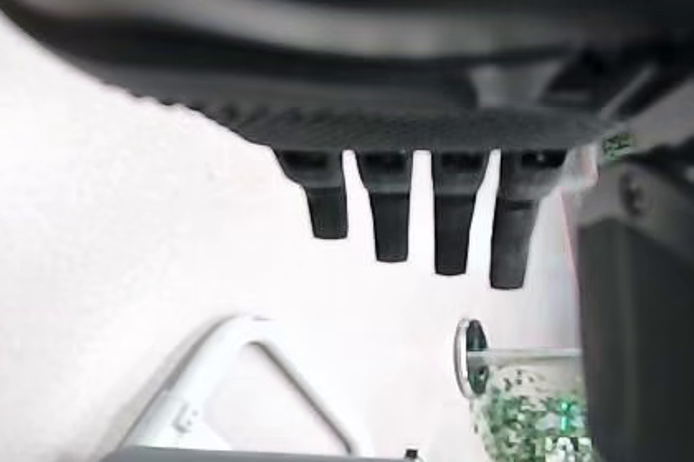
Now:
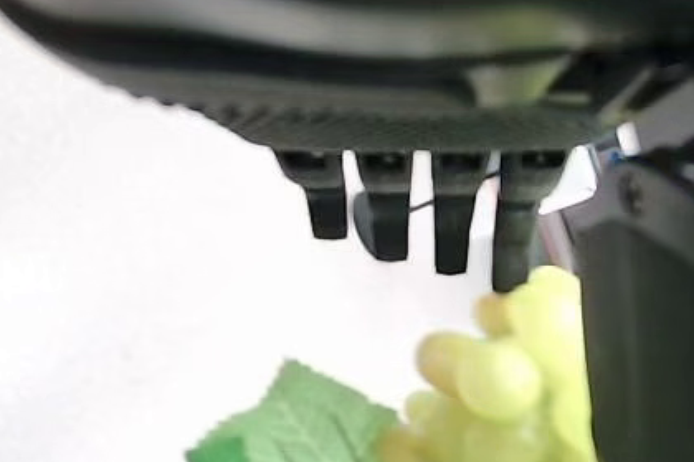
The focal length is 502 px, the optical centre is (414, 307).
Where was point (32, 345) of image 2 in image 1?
[124, 140]
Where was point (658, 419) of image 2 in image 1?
on the gripper
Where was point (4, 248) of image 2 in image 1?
hidden
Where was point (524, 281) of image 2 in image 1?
moved
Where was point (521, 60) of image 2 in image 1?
on the gripper
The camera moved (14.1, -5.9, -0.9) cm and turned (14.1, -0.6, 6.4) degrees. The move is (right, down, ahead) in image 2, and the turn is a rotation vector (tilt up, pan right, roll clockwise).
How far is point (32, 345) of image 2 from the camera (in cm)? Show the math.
Same point in image 1: (124, 140)
Lens distortion: small
With the camera's turn undone = (124, 140) rotated by (-14.1, 0.6, -6.4) degrees = (133, 300)
Disparity in x = 133 − 32 = 101 px
Pixels from centre = 133 − 414 = -281 px
Depth = (focal length × move right − pixels from centre × move ahead) ÷ disparity = (502 × 14.1 − (-281) × (-0.9)) ÷ 101 = (7078.2 − 252.9) ÷ 101 = 6825.3 ÷ 101 = 67.6 cm
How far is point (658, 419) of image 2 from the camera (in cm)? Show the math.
Same point in image 1: it moves with the camera, so can't triangulate
Depth ≈ 7.2 cm
